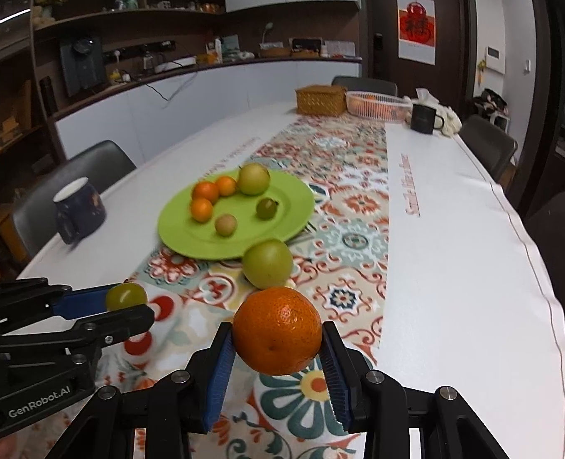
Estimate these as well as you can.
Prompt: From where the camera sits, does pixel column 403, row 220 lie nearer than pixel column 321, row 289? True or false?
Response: false

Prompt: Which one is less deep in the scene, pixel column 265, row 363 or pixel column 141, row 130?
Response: pixel column 265, row 363

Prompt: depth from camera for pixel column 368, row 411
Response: around 58 mm

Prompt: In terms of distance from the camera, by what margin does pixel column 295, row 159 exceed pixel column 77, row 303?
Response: around 395 mm

